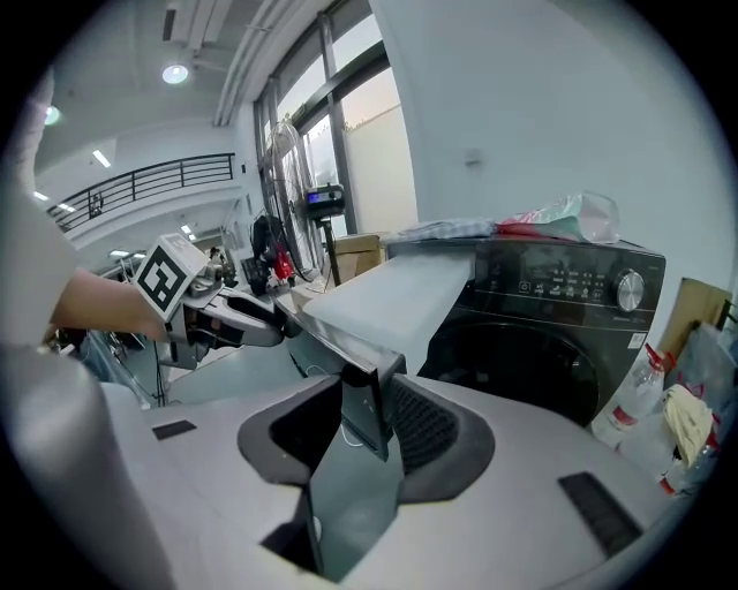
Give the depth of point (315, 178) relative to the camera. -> About 80.6 in from the camera.
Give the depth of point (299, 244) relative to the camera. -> About 112.4 in from the camera.
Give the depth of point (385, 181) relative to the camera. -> About 58.1 in from the camera.
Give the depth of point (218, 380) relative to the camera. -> About 44.4 in from the camera.
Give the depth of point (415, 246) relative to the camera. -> About 14.8 in from the camera.
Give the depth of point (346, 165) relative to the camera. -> About 65.8 in from the camera.
